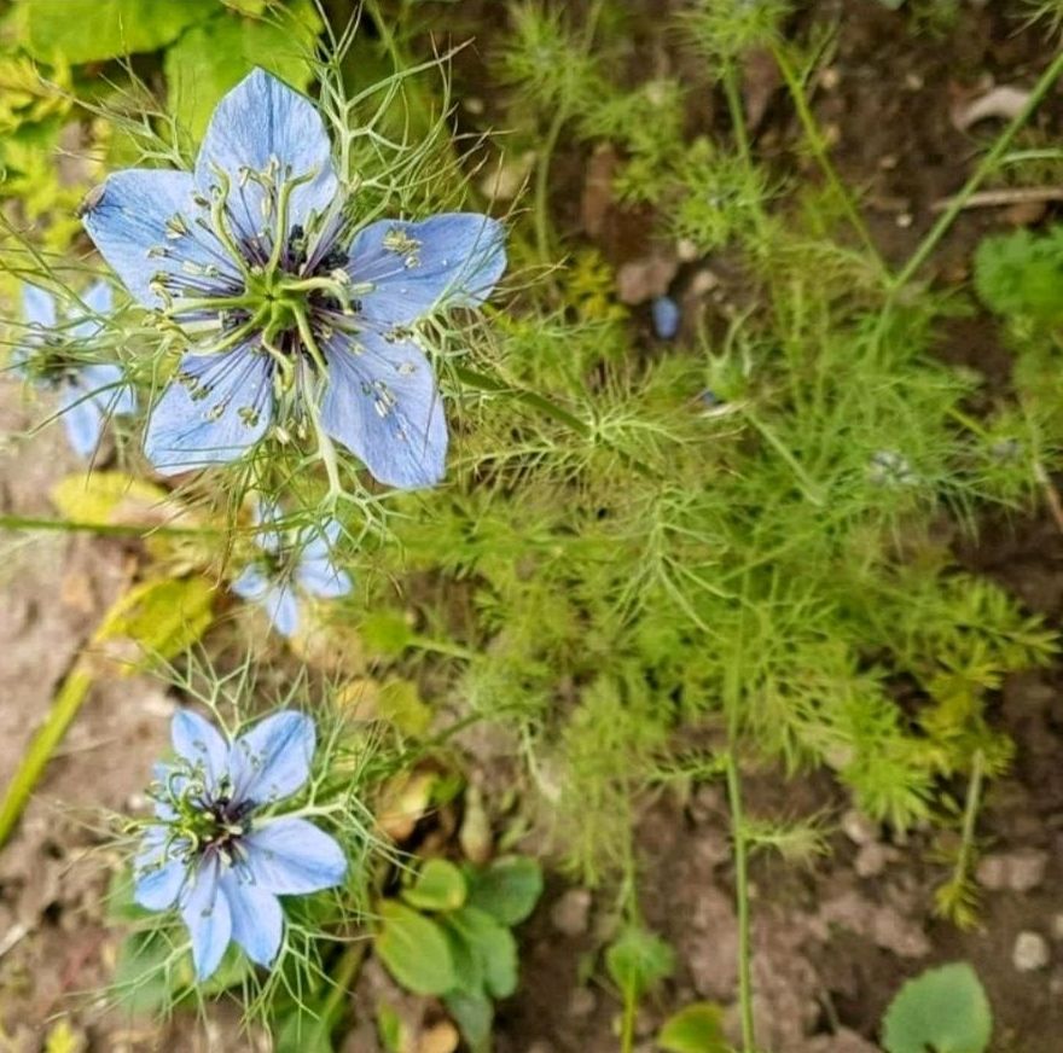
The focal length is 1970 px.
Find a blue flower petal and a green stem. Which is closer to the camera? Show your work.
Blue flower petal: at (265, 144), depth ≈ 21.0 cm
Green stem: at (823, 151), depth ≈ 30.2 cm
Depths: 21.0 < 30.2
Closer: blue flower petal
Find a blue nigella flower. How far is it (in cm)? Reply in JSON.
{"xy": [289, 295], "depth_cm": 20.6}
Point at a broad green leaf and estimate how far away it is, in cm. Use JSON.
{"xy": [155, 621], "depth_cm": 30.7}
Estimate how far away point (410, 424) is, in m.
0.214
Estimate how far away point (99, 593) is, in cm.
32.6
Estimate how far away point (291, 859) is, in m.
0.246
